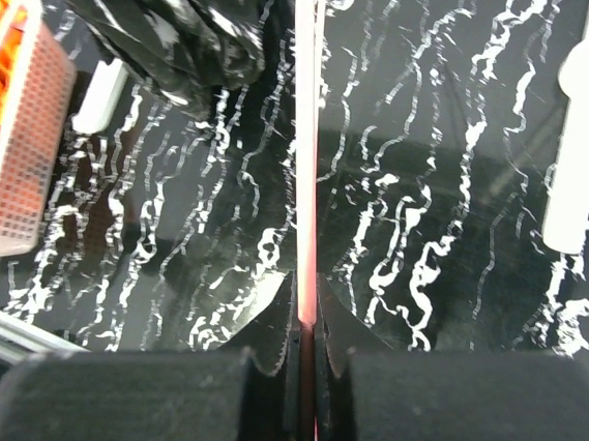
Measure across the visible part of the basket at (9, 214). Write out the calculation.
Physical span ~ 28.6 cm
Edge pixels: (1, 256), (50, 32)
Span in pixels = sqrt((50 - 1)**2 + (256 - 32)**2) = 229 px
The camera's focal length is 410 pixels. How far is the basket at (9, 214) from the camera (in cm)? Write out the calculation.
Depth = focal length * physical span / span in pixels = 410 * 28.6 / 229 = 51.2 cm
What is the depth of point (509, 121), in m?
0.419
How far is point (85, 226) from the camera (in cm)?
52.4
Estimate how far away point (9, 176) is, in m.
0.468
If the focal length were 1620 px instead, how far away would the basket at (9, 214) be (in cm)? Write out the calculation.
Depth = focal length * physical span / span in pixels = 1620 * 28.6 / 229 = 202.3 cm
